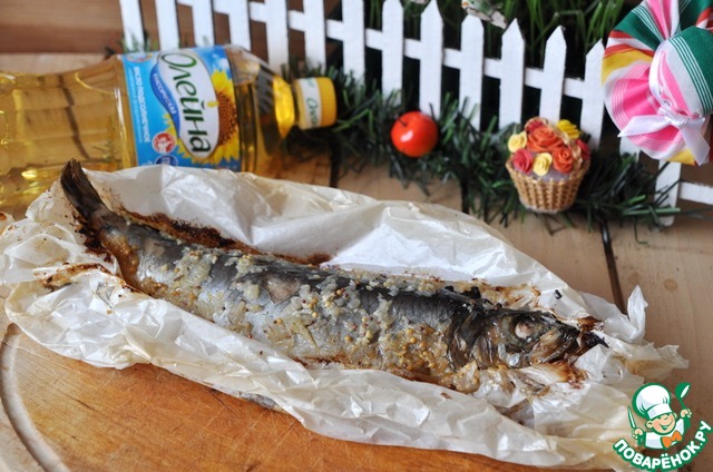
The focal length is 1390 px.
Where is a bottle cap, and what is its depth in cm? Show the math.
Location: (315, 101)
Edge pixels: (313, 77), (318, 127)
Apparent span = √((318 - 313)² + (127 - 77)²) = 50 px
True span ≈ 3.1 cm
Distance = focal length × true span / apparent span = 1390 × 3.1 / 50 = 86.2 cm
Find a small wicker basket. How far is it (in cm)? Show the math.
Location: (547, 189)
Edge pixels: (517, 189), (578, 189)
Apparent span = 578 - 517 = 61 px
True span ≈ 3.5 cm
Distance = focal length × true span / apparent span = 1390 × 3.5 / 61 = 79.8 cm
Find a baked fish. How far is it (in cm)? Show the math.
Location: (328, 304)
Edge pixels: (82, 228), (568, 362)
Apparent span = √((568 - 82)² + (362 - 228)²) = 504 px
True span ≈ 25.3 cm
Distance = focal length × true span / apparent span = 1390 × 25.3 / 504 = 69.8 cm
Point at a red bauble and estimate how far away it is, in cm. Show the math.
Location: (414, 134)
Edge pixels: (391, 131), (437, 136)
Apparent span = √((437 - 391)² + (136 - 131)²) = 46 px
True span ≈ 2.8 cm
Distance = focal length × true span / apparent span = 1390 × 2.8 / 46 = 84.6 cm
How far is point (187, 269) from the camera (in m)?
0.723
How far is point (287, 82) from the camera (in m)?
0.882
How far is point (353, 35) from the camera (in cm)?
85.7
